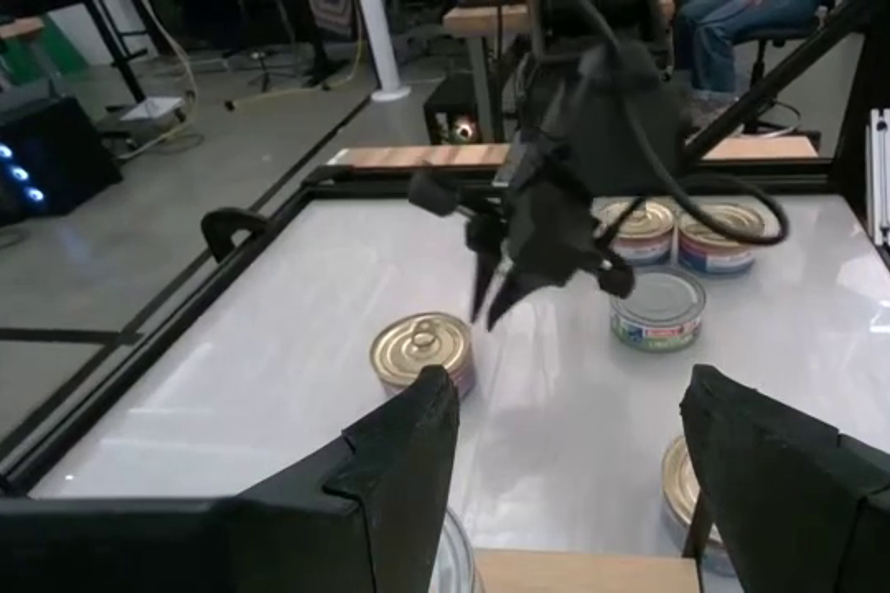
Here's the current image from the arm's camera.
Would an arrow drawn from the gripper pointing away from the gold lid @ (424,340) aim to the right or left?

right

Of right or left, which half of the picture lacks the green-labelled tuna tin @ (655,320)?

left

Which edge of the gold lid, right or left as the camera sees it, should a person grab to hold it at the end nearest the gripper?

right

